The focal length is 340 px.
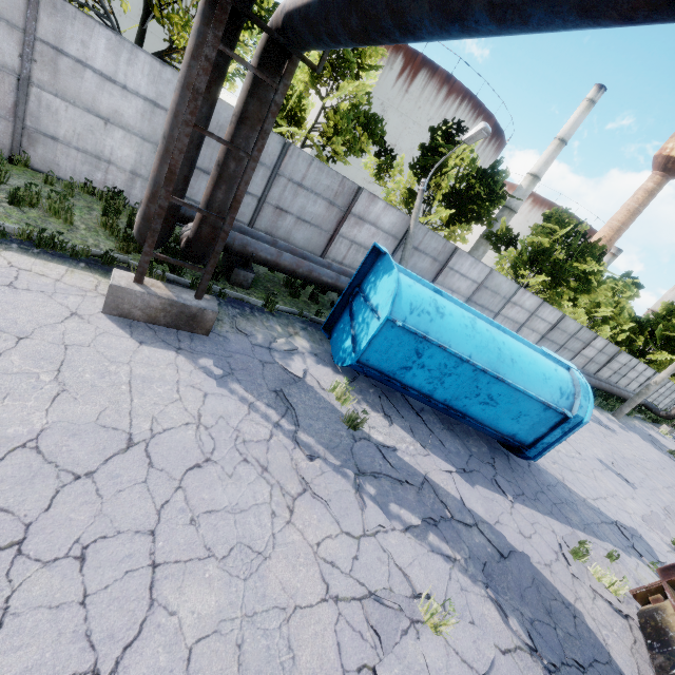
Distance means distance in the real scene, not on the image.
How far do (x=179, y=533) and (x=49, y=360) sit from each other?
2.89 metres

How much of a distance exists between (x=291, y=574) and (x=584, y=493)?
1000 cm

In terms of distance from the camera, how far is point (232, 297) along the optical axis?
845 cm

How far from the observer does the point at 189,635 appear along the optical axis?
295 centimetres

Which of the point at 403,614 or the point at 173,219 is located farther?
the point at 173,219

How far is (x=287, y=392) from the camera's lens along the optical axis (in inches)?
247

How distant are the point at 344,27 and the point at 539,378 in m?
7.62

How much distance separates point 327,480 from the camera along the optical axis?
5145mm

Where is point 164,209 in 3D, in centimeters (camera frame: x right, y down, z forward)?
(-270, -200, 526)

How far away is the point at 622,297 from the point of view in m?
28.5

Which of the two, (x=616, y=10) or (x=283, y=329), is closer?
(x=616, y=10)

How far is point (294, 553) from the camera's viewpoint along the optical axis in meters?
4.02

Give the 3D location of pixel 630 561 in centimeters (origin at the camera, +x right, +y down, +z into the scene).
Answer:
(691, 529, 797)

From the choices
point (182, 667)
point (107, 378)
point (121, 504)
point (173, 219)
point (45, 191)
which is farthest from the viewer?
point (45, 191)

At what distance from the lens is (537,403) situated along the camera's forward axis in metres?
7.87

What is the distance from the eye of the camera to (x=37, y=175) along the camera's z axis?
840cm

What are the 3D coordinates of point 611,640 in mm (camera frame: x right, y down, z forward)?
(4492, 4977, 5539)

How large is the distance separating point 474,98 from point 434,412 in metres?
88.0

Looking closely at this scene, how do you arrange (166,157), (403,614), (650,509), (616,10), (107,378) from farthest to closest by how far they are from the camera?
(650,509) → (166,157) → (107,378) → (403,614) → (616,10)

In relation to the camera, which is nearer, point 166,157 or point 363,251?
point 166,157

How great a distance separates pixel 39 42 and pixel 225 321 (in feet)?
23.8

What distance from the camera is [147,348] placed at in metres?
5.51

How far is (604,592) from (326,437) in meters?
6.18
